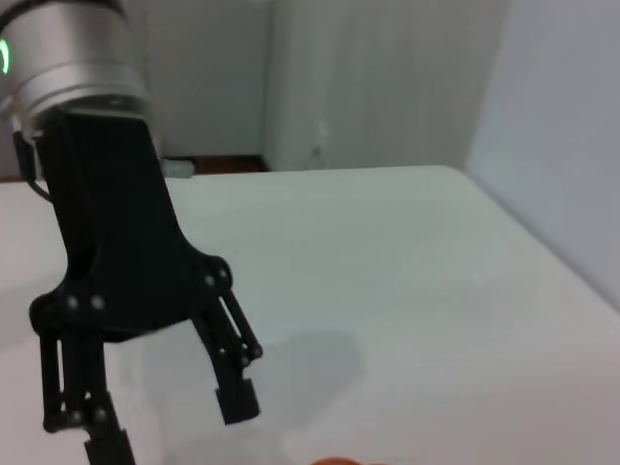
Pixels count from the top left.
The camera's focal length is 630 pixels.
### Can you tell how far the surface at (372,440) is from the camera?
406 mm

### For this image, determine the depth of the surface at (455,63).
1043 mm

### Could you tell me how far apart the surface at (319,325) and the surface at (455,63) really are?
693 mm

